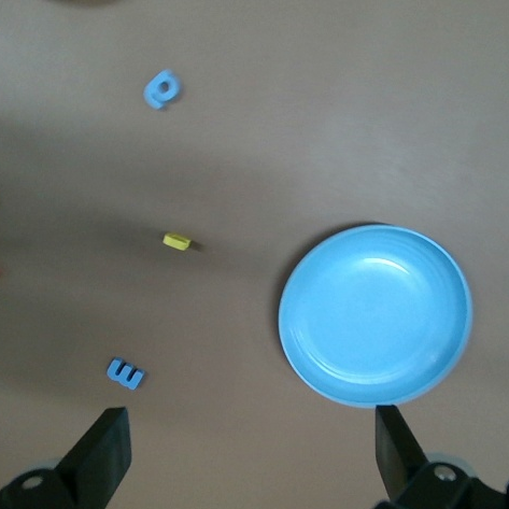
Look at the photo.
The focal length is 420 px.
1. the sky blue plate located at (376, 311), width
~0.197 metres
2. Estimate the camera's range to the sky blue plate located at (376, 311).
~0.444 metres
